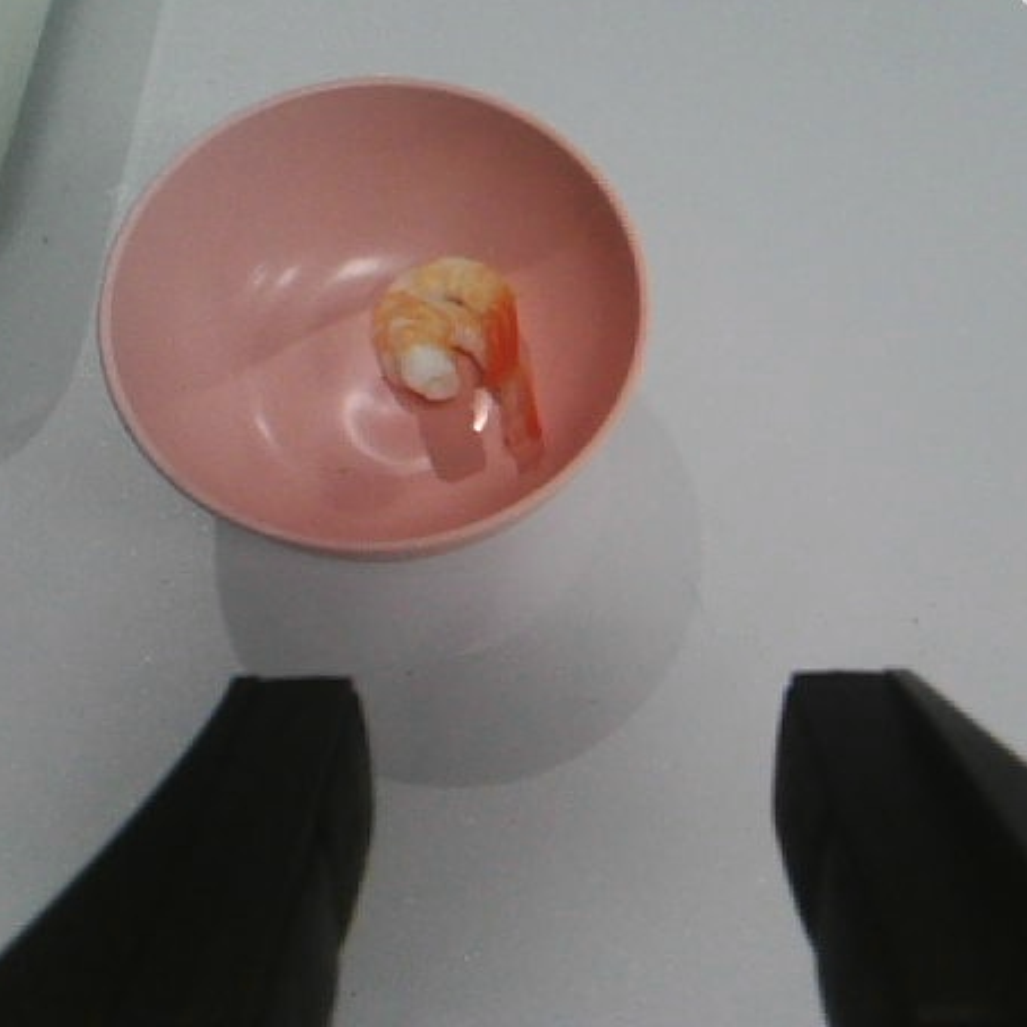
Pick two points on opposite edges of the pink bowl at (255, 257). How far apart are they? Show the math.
Actual size ≈ 13.3 cm
Edge pixels: (114, 250), (633, 380)
Size in the image = √((633 - 114)² + (380 - 250)²) = 535 px
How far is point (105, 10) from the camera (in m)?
0.382
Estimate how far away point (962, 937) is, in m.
0.084
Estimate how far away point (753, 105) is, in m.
0.380
